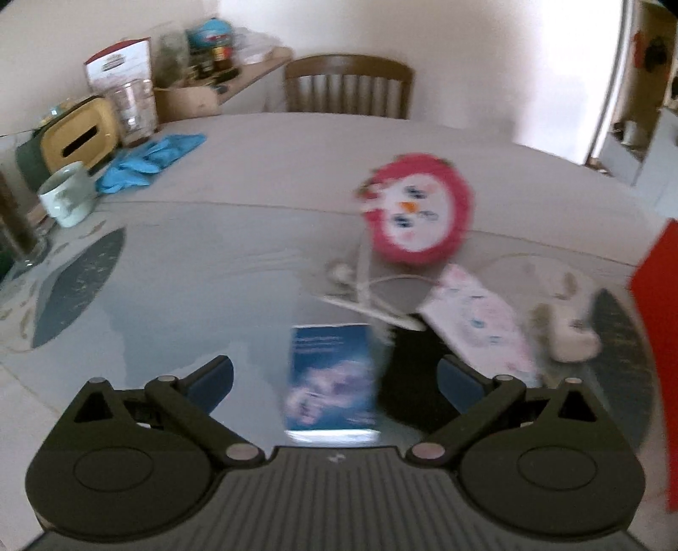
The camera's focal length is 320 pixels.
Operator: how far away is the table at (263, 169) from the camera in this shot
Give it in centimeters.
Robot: 41 centimeters
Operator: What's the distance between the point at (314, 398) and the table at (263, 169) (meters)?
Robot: 0.33 meters
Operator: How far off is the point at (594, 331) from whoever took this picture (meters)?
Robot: 0.23 meters
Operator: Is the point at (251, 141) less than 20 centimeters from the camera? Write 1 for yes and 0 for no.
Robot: 0
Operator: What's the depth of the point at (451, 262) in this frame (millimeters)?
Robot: 287 millimeters
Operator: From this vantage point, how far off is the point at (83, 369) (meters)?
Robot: 0.21 meters
